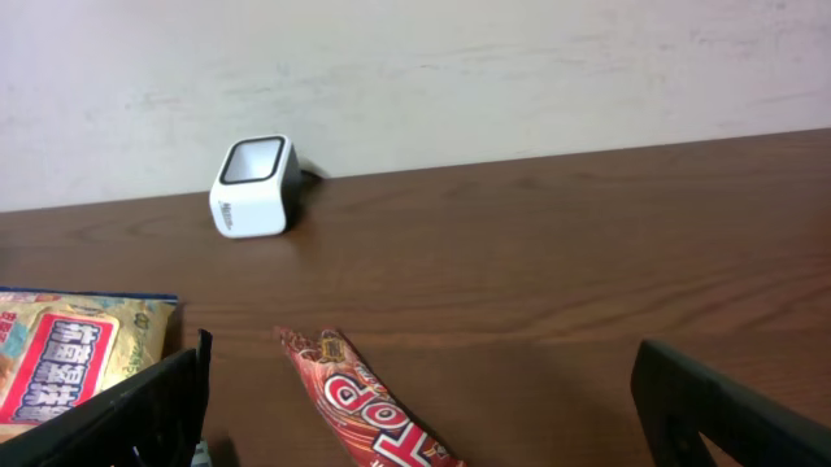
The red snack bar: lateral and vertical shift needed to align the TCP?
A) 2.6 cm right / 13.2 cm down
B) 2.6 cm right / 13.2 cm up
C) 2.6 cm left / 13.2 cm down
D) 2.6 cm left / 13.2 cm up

C) 2.6 cm left / 13.2 cm down

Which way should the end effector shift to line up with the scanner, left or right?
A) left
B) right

A) left

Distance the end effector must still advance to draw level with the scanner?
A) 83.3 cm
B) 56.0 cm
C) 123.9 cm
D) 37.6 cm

D) 37.6 cm

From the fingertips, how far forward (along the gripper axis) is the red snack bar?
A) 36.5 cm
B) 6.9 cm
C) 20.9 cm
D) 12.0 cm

D) 12.0 cm

